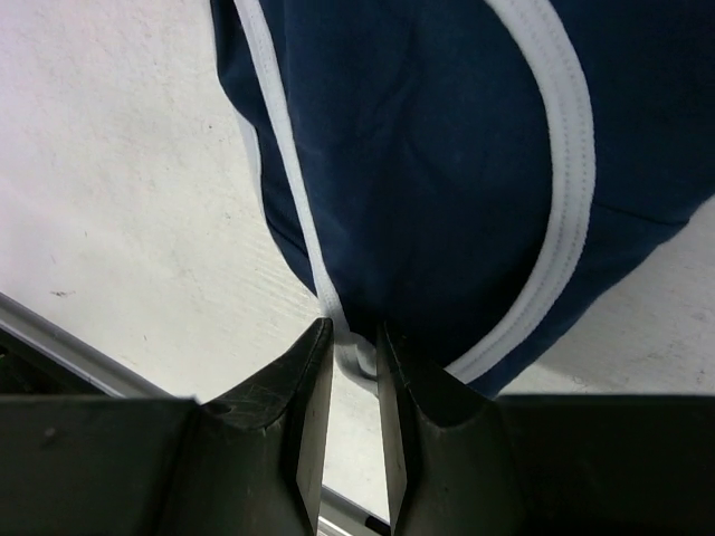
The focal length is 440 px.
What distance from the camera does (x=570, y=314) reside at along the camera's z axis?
0.396 feet

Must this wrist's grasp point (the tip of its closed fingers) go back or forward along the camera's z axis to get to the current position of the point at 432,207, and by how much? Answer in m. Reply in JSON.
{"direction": "back", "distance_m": 0.026}

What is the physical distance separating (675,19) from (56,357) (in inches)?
15.54

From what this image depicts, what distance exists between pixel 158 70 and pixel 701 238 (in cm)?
17.5

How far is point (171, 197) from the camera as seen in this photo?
186 mm

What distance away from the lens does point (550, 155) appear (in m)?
0.107

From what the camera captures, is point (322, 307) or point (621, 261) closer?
point (621, 261)

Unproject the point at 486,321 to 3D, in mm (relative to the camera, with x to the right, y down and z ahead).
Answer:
(39, 16, 132)

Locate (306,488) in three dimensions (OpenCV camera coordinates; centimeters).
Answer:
(-0.9, 4.2, 8.2)

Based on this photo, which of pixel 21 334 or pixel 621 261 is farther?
pixel 21 334

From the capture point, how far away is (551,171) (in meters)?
0.108

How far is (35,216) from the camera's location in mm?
243

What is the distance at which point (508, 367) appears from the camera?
13.3 centimetres

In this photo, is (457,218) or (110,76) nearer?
(457,218)

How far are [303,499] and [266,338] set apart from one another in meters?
0.131

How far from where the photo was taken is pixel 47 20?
167 mm

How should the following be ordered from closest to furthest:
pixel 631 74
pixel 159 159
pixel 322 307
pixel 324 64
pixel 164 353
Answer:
pixel 631 74 < pixel 324 64 < pixel 322 307 < pixel 159 159 < pixel 164 353

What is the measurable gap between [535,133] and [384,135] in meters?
0.039

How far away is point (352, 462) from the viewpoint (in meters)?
0.223

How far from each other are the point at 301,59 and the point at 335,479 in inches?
8.30

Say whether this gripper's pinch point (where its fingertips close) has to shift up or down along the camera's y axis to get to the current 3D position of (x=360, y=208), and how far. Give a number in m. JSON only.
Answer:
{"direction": "up", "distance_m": 0.036}

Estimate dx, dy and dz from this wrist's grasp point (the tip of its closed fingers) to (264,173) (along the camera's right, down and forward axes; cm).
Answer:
(-2.8, -5.0, 0.0)

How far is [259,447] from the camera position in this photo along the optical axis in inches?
1.83

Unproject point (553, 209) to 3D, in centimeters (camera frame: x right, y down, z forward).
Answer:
(5.0, -1.4, 11.0)

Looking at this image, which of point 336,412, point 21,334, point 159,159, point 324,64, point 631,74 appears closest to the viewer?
point 631,74

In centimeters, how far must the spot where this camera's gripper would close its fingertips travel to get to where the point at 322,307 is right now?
1.0

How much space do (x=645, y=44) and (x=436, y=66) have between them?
0.044 m
